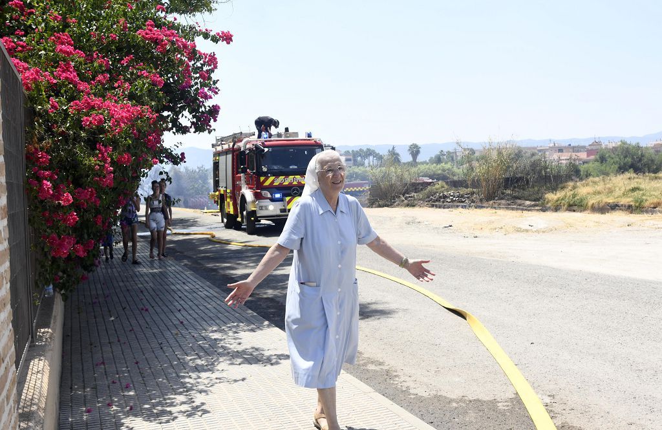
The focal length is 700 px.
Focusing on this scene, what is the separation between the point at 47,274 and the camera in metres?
6.48

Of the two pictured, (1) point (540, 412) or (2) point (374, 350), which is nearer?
(1) point (540, 412)

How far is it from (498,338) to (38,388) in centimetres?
496

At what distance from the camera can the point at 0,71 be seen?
157 inches

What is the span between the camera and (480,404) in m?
5.46

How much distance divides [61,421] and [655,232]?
18642 mm

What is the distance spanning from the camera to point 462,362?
21.9ft

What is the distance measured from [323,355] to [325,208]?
3.14ft

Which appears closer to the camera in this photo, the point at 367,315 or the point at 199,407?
the point at 199,407

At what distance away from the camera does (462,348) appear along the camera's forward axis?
7211mm

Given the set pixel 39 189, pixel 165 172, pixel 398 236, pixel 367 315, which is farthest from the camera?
pixel 398 236

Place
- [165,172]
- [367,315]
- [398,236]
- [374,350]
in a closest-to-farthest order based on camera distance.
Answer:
[374,350]
[367,315]
[165,172]
[398,236]

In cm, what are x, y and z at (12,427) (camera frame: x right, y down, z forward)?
(-137, 92, 301)

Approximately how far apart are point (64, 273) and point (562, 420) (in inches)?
193

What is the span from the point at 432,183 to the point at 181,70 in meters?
27.8

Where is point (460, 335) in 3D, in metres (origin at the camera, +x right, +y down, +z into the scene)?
(1.44, 1.35, 7.77)

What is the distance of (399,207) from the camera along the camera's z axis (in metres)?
34.3

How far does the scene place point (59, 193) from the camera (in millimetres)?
6496

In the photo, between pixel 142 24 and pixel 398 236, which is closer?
pixel 142 24

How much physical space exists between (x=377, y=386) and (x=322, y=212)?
2.13 metres

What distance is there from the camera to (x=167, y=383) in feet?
19.2

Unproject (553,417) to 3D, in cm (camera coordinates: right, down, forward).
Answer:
(163, 148, 511)

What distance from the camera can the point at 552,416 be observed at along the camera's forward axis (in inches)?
201
